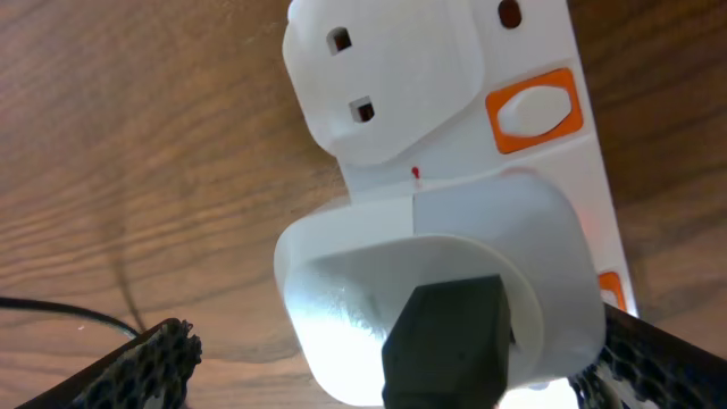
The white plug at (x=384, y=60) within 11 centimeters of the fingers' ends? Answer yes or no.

yes

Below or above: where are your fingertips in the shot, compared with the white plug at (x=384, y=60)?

below

